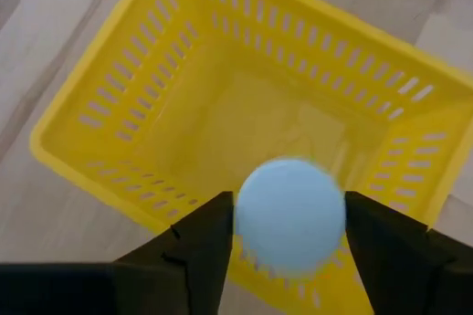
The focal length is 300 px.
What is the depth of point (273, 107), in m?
0.174
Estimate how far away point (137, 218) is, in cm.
11.5
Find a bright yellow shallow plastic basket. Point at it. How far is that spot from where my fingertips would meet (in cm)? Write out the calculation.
Where the fingertips would meet: at (287, 203), depth: about 10.9 cm
Bright yellow shallow plastic basket: at (232, 77), depth: about 17.7 cm
Forward = object depth - fingertip depth = 17.7 - 10.9 = 6.8 cm
Right of the fingertips: about -2.6 cm
Down from the fingertips: about -6.4 cm
Total distance = sqrt(forward^2 + right^2 + down^2) = sqrt(6.8^2 + (-2.6)^2 + (-6.4)^2) = 9.7 cm
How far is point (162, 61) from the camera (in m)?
0.160
